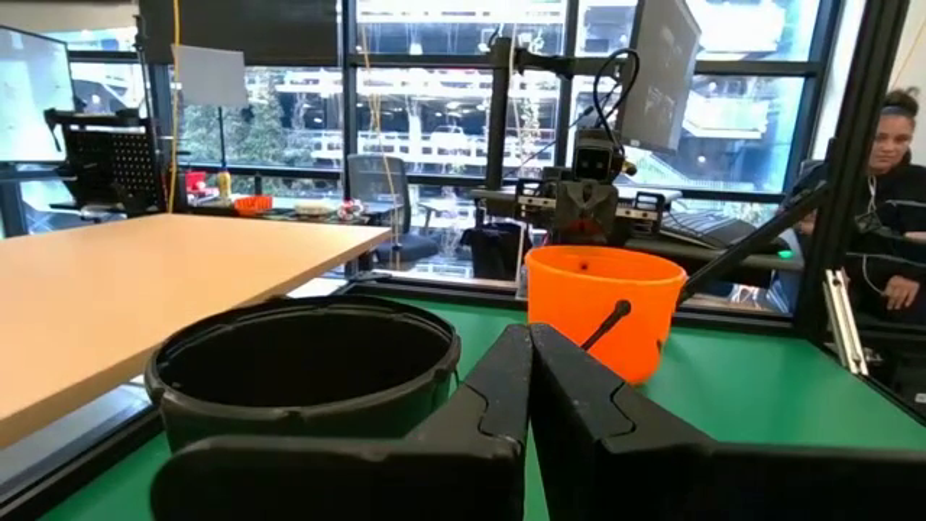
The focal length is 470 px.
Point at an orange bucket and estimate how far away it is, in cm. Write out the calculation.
Pixel: (567, 284)
Opposite edges: (529, 284), (668, 327)
Apparent size = √((668 − 529)² + (327 − 284)²) = 145 px
True size ≈ 15.2 cm
Distance = focal length × true size ÷ apparent size = 470 × 15.2 ÷ 145 = 49.3 cm
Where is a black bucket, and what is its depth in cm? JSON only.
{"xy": [329, 366], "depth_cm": 37.4}
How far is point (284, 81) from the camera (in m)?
3.460
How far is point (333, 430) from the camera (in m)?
0.211
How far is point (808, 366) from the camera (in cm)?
60.6
